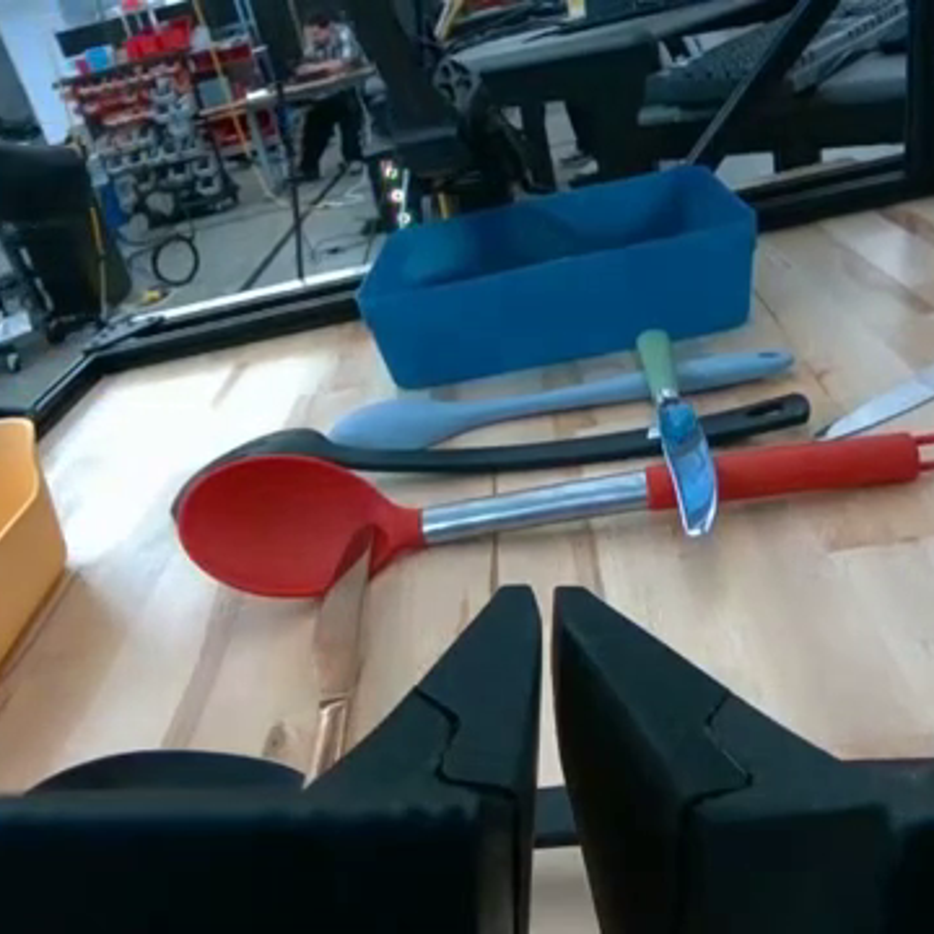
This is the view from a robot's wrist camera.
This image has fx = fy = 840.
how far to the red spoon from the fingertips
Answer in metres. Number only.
0.290
